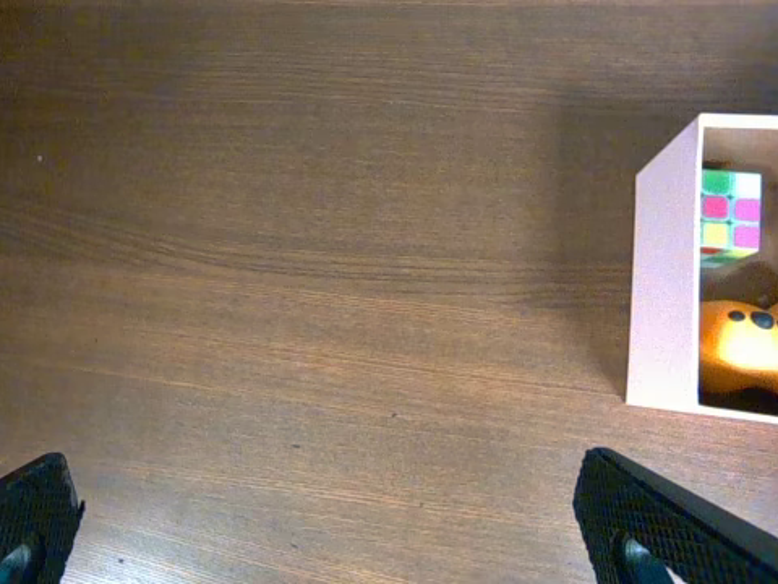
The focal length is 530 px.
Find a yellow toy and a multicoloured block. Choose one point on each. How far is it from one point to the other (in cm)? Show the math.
Yellow toy: at (772, 349), depth: about 33.1 cm
Multicoloured block: at (731, 188), depth: about 36.0 cm
Gap across the image: about 10.8 cm
Depth gap = 36.0 - 33.1 = 2.9 cm
Distance = sqrt(gap across the image^2 + depth gap^2) = sqrt(10.8^2 + 2.9^2) = 11.2 cm
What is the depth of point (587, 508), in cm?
9.3
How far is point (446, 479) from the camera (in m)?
0.415
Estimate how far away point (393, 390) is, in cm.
43.4
